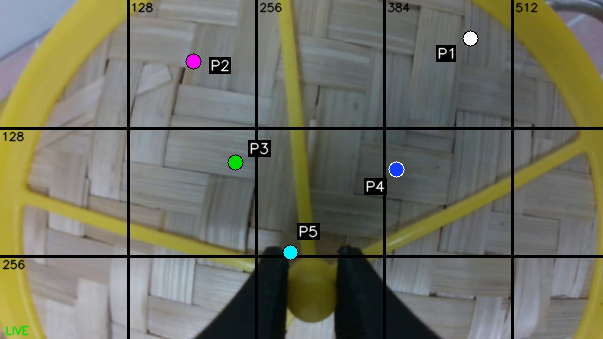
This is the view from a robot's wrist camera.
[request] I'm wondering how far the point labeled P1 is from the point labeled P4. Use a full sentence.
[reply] The straight-line distance between the point labeled P4 and the point labeled P1 is 45 millimeters.
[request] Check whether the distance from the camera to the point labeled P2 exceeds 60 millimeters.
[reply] yes
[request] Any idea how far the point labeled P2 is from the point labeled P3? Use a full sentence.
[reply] The point labeled P2 and the point labeled P3 sit about 32 millimeters from each other.
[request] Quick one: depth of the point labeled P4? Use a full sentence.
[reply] In camera coordinates, the point labeled P4 has a depth of 125 millimeters.
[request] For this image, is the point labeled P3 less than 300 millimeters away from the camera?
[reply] yes
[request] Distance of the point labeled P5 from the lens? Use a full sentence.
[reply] The scene depth at the point labeled P5 is 121 millimeters.
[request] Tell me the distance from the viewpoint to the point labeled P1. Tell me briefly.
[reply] The point labeled P1 sits 126 millimeters from the camera.
